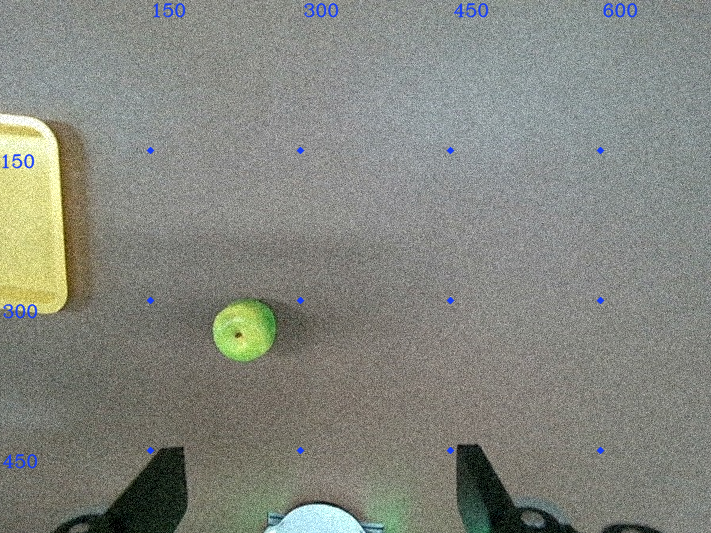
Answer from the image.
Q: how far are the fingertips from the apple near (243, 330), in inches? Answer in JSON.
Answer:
{"result_in": 17.3}
